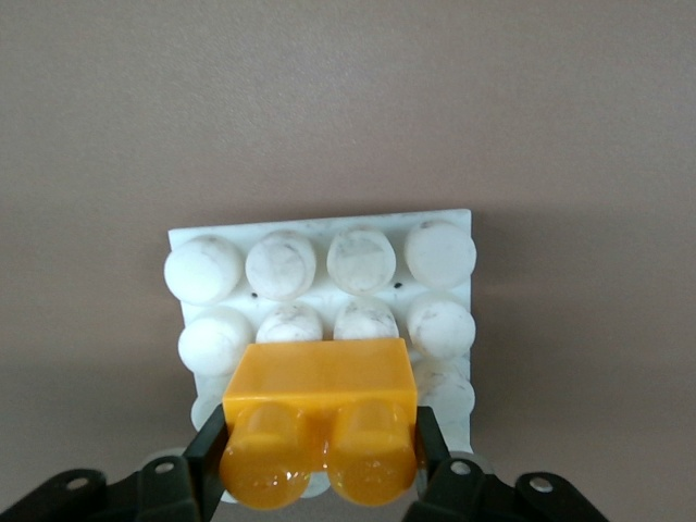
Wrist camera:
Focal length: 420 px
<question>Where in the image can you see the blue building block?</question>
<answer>blue building block not visible</answer>
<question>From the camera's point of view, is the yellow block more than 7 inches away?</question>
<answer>no</answer>
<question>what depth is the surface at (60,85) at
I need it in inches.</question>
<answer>6.6</answer>
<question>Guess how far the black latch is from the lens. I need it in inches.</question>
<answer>not in the image</answer>
